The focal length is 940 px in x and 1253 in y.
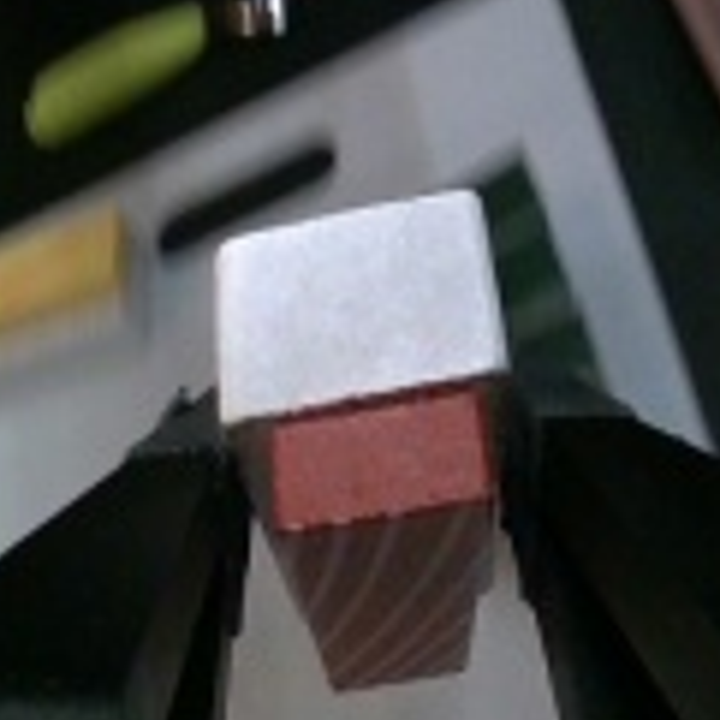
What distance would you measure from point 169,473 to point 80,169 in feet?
1.106

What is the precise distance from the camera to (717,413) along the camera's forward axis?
28.9cm

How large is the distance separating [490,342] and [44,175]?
363 mm

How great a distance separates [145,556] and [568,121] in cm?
28.2

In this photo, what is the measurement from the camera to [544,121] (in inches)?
13.69

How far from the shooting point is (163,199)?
395 millimetres

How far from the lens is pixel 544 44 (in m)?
0.360

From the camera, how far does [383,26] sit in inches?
15.37

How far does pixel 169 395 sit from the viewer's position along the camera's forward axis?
1.170 ft

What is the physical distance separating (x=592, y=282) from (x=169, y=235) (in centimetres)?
17.2

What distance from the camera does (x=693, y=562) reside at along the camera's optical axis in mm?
86

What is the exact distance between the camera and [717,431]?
0.943ft

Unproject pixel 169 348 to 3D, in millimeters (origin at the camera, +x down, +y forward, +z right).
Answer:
(-4, 365, -75)

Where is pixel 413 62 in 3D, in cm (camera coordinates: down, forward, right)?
(-9.1, 37.9, 2.2)

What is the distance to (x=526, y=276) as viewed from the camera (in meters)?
0.283

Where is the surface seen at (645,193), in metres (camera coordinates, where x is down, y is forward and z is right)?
(-0.043, 0.324, 0.098)

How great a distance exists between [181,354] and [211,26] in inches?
4.92

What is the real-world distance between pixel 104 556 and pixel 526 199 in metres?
0.221
